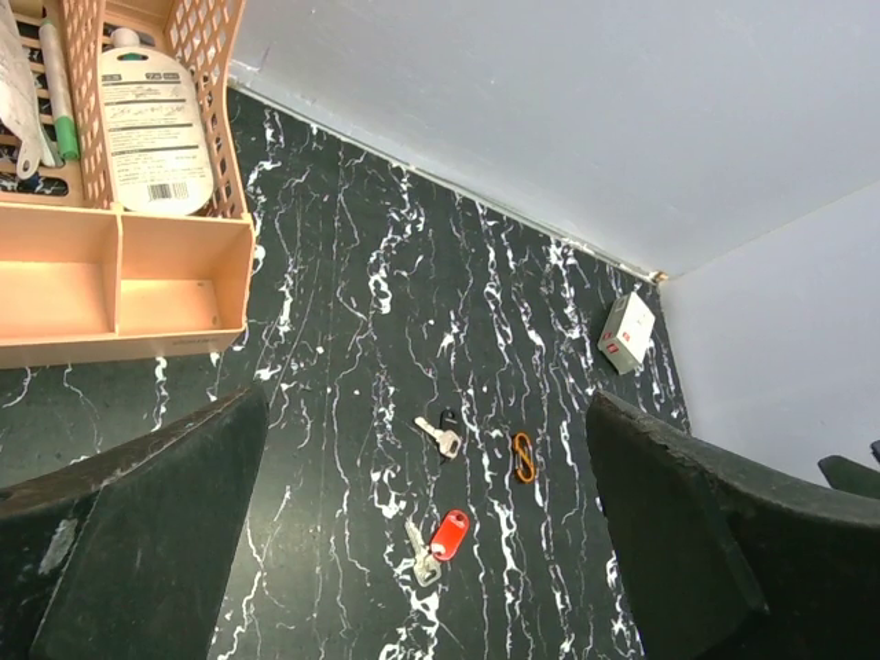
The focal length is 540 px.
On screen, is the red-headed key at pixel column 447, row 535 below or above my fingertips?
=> Below.
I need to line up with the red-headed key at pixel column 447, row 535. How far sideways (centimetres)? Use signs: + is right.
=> 1.6
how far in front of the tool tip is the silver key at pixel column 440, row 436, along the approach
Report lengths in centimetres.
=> 17.1
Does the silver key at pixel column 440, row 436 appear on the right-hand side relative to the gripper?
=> Yes.
